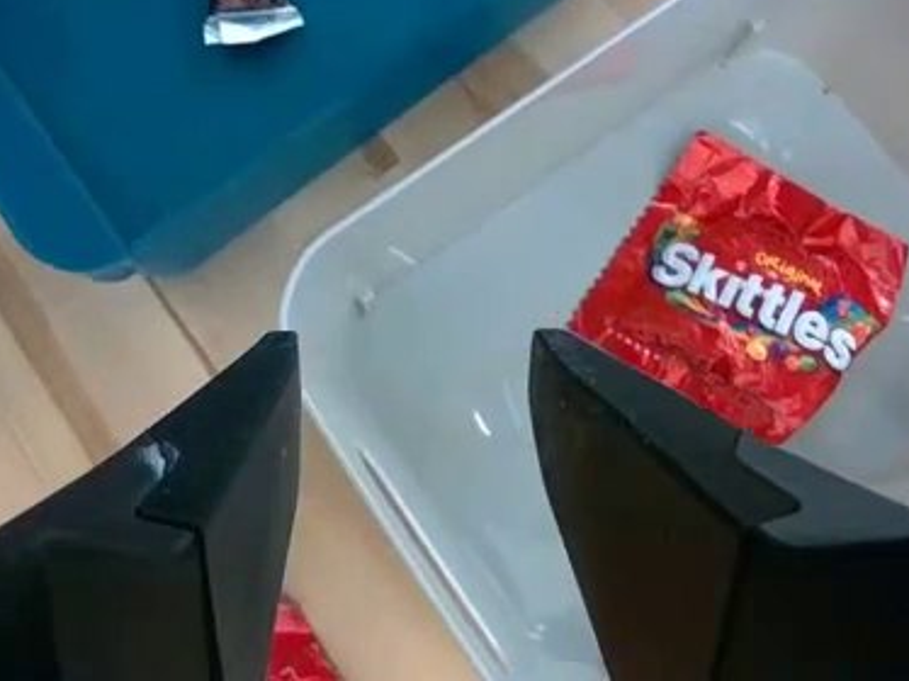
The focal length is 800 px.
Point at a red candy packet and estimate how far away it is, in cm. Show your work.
Position in the image: (744, 290)
Endpoints: (636, 227), (854, 354)
Size in the image = sqrt((854 - 636)^2 + (354 - 227)^2) = 252 px
True size ≈ 6.9 cm
Distance from the camera = focal length * true size / size in the image = 800 * 6.9 / 252 = 21.9 cm
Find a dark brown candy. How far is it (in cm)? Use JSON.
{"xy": [253, 13], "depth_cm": 25.0}
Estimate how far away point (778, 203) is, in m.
0.231
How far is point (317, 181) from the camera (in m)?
0.254
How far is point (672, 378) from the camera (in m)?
0.221
